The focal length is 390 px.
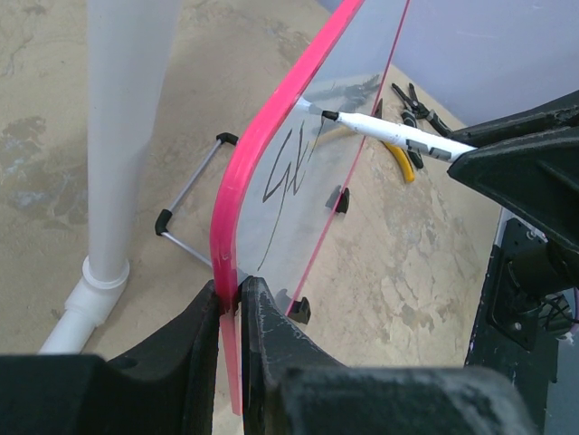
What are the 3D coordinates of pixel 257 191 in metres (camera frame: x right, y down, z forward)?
(-0.010, -0.007, 0.113)

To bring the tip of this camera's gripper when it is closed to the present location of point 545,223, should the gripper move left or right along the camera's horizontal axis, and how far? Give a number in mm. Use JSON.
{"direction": "right", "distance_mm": 143}

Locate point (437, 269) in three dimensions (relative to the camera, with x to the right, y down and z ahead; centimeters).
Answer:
(18.7, 6.7, 51.0)

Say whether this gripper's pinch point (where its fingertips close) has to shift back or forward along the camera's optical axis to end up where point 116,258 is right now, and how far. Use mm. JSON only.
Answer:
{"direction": "forward", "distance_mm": 101}

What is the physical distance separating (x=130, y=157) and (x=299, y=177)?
73 millimetres

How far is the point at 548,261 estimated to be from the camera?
52.2 cm

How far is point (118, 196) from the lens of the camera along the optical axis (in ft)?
0.601

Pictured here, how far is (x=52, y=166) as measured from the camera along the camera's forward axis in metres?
0.345

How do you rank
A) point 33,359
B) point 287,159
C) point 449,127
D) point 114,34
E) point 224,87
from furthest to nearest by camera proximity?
point 449,127, point 224,87, point 287,159, point 114,34, point 33,359

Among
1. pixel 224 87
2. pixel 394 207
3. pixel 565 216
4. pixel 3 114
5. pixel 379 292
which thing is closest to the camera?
pixel 565 216

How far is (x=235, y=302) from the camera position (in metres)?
0.125

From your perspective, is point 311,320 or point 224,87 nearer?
point 311,320

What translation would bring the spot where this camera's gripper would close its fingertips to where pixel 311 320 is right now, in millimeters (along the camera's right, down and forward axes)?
(42, 78, 249)

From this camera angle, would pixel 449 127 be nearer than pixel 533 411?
No

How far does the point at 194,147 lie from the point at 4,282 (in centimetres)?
22.4

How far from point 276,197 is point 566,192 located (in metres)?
0.140

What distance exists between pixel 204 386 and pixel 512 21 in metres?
0.743

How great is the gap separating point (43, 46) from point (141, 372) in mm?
463

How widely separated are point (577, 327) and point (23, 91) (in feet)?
2.464

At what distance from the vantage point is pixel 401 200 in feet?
1.767

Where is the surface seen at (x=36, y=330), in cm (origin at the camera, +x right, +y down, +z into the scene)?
(-19.6, 8.7, 28.3)

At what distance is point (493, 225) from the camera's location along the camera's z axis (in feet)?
1.987

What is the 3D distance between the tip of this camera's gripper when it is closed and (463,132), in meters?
0.130

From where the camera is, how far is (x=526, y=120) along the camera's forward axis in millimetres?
189

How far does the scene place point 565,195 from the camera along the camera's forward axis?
18.8 cm

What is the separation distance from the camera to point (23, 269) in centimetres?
29.7

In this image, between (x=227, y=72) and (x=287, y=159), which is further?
(x=227, y=72)
